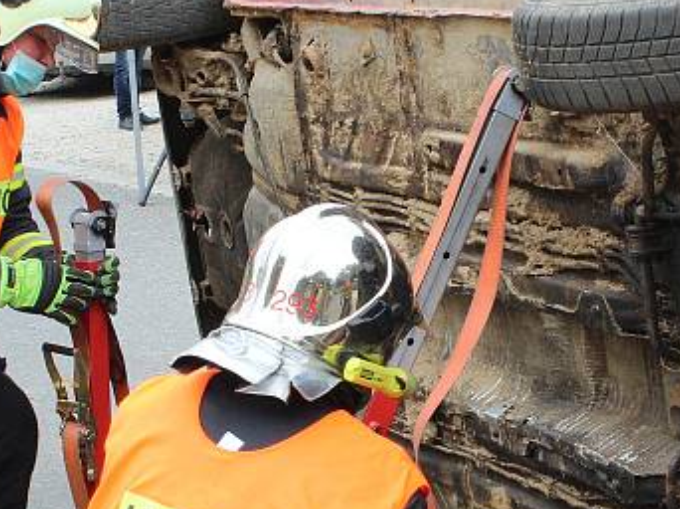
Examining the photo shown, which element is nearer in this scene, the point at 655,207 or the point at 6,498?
the point at 655,207

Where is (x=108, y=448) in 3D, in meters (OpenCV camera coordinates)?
(-0.35, 0.29, 2.92)

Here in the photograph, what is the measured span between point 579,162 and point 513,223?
34 centimetres

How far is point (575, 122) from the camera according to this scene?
3744 millimetres

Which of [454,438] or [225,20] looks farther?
[225,20]

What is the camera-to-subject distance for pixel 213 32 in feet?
18.1

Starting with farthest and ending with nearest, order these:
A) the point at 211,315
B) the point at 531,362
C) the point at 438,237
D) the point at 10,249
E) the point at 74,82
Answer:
the point at 74,82 > the point at 211,315 > the point at 10,249 > the point at 531,362 > the point at 438,237

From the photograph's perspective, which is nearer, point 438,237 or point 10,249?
point 438,237

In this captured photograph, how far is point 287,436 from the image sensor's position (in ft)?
8.88

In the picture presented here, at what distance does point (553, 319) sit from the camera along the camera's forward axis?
13.4 feet

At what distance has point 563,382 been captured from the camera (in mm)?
4099

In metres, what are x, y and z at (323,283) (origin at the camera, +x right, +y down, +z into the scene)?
(-0.02, 0.04, 2.78)

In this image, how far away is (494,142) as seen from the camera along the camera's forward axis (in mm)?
3387

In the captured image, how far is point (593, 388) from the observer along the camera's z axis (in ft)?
13.1

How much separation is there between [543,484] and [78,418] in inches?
68.0

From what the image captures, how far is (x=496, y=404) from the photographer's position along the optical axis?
423 centimetres

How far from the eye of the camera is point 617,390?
12.9 ft

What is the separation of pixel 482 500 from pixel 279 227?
161 cm

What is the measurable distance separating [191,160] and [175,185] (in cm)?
10

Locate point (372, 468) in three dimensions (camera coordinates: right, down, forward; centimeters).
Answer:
(5, 30, 270)

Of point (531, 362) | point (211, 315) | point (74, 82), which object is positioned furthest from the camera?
point (74, 82)

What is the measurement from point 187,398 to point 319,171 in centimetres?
202

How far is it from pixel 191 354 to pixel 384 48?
1.73 meters
